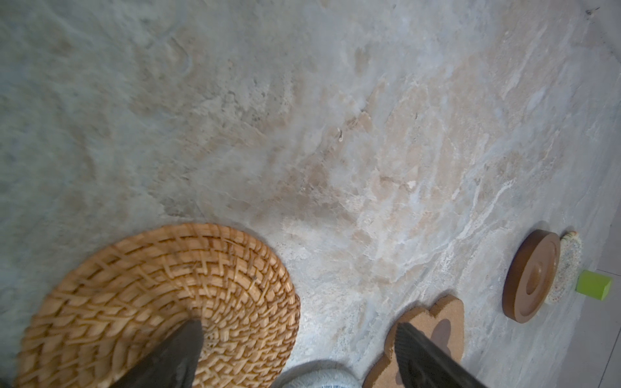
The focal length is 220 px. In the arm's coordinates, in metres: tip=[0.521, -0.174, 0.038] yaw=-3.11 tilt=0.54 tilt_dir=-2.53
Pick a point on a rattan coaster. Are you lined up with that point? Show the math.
Rattan coaster: at (186, 271)
Where the gripper would land: (279, 304)
Error right in the picture ≈ -0.041 m
Error up in the picture ≈ 0.025 m
Picture right, in the arm's axes = (cos(yaw), sin(yaw)) = (cos(-3.11), sin(-3.11)) = (-1.000, -0.032)
Picture up, in the arm's axes = (-sin(yaw), cos(yaw)) = (0.032, -1.000)
Move = error right × picture right + error up × picture up = -0.041 × (-1.000, -0.032) + 0.025 × (0.032, -1.000) = (0.042, -0.024) m
New position = tip + move = (0.521, -0.174) + (0.042, -0.024) = (0.563, -0.198) m
Distance to move = √(0.042² + (-0.024)²) = 0.048 m
Lined up (within 0.02 m)? 0.048 ≥ 0.02, so no
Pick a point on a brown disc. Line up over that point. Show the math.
Brown disc: at (531, 274)
Where the gripper would land: (279, 304)
Error right in the picture ≈ 0.323 m
Error up in the picture ≈ -0.054 m (measured parallel to the ground, though from here the point appears above the landing spot)
Picture right, in the arm's axes = (cos(yaw), sin(yaw)) = (cos(-3.11), sin(-3.11)) = (-1.000, -0.032)
Picture up, in the arm's axes = (-sin(yaw), cos(yaw)) = (0.032, -1.000)
Move = error right × picture right + error up × picture up = 0.323 × (-1.000, -0.032) + (-0.054) × (0.032, -1.000) = (-0.325, 0.044) m
New position = tip + move = (0.521, -0.174) + (-0.325, 0.044) = (0.196, -0.130) m
Distance to move = √((-0.325)² + 0.044²) = 0.328 m
Already lined up (within 0.02 m)? 0.328 ≥ 0.02, so no
